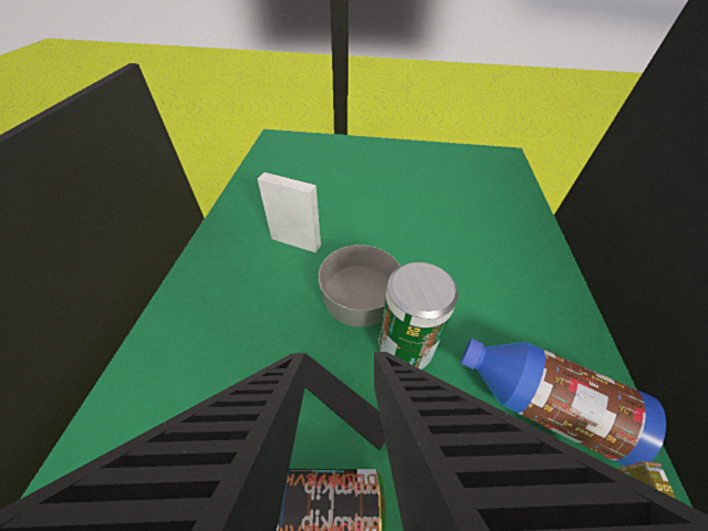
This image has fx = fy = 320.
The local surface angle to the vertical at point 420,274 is 90 degrees.
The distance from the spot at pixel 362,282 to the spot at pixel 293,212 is 137 mm.
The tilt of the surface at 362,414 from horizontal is 0 degrees.
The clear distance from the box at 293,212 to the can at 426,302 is 165 mm.
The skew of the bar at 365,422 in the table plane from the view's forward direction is 54 degrees.
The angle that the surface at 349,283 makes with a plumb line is 90 degrees.
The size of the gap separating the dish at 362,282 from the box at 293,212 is 51 mm.
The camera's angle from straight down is 42 degrees.
